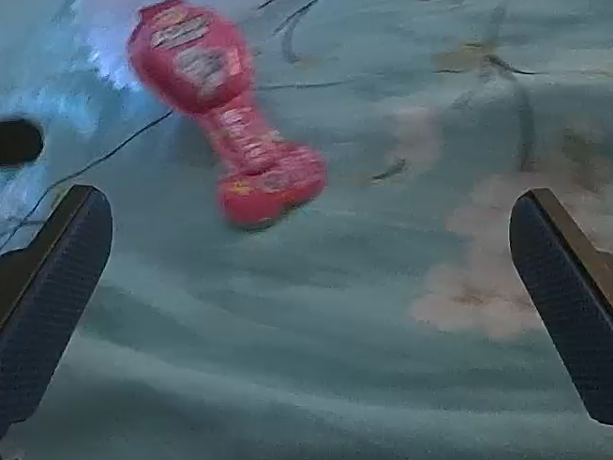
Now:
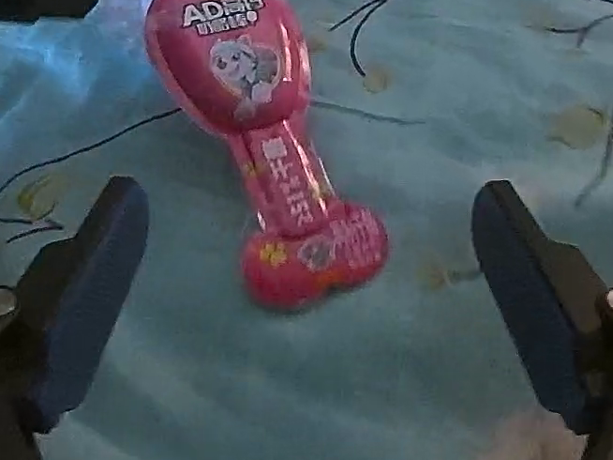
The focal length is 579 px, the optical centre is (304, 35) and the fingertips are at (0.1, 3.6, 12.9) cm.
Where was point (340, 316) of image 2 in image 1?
[297, 222]
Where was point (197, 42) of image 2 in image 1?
[164, 55]
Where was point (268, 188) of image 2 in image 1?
[231, 144]
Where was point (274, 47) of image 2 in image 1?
[222, 47]
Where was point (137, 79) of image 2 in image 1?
[133, 99]
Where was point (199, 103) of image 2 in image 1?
[174, 97]
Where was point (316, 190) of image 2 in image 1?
[266, 139]
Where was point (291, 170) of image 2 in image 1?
[245, 128]
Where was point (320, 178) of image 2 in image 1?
[268, 131]
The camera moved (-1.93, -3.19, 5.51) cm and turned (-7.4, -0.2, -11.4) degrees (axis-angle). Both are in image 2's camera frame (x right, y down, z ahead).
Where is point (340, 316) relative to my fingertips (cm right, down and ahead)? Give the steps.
Match in image 1: (297, 222)
Lens distortion: too large to triangulate
Estimated depth ≈ 12.3 cm
Right of the camera ≈ 0.8 cm
Down from the camera ≈ 6.5 cm
From the fingertips = (right, down, depth) - fingertips = (0.8, 6.5, 12.3) - (0.1, 3.6, 12.9) = (0.7, 2.9, -0.6) cm
Between the fingers? no
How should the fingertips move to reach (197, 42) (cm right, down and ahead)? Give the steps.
Match in image 1: (164, 55)
Lens distortion: small
With the camera's turn undone = (164, 55) rotated by (7.4, 0.2, 11.4) degrees = (171, -48)
Disparity in y = -48 - 42 = -90 px
Pixels from centre = -48 - 35 = -83 px
Depth = (focal length × move down - pixels from centre × move ahead) / disparity = (579 × (-3.19) - (-83) × 5.51) / (-90) = (-1847.01 - (-457.33)) / (-90) = -1389.68 / (-90) = 15.4 cm
Right of the camera = (x - centre x) × depth / focal length = (197 - 304) × 15.4 / 579 = -2.8 cm
Down from the camera = (y - centre y) × depth / focal length = (42 - 35) × 15.4 / 579 = 0.2 cm
From the fingertips = (right, down, depth) - fingertips = (-2.8, 0.2, 15.4) - (0.1, 3.6, 12.9) = (-2.9, -3.4, 2.5) cm
Between the fingers? no
